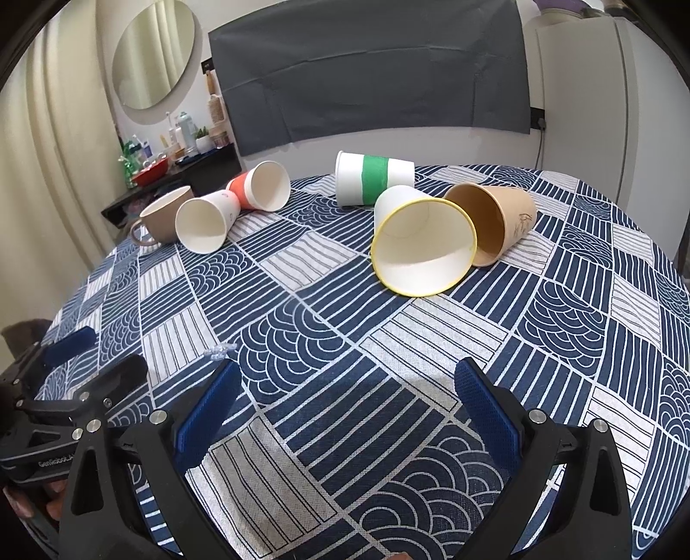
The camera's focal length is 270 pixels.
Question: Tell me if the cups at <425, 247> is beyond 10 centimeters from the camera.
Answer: yep

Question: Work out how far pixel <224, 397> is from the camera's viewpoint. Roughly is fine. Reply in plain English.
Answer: Somewhere near 9 centimeters.

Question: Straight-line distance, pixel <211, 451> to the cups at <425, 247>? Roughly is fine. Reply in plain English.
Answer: Somewhere around 21 centimeters.

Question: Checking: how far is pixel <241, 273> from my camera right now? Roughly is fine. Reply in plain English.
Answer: It's 26 centimeters away.

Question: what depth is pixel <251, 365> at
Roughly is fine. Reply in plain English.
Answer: It's roughly 17 centimeters from the lens.

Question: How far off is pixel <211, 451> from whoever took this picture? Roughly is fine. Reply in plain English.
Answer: It's roughly 12 centimeters from the lens.

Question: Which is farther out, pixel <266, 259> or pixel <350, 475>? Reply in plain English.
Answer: That would be pixel <266, 259>.

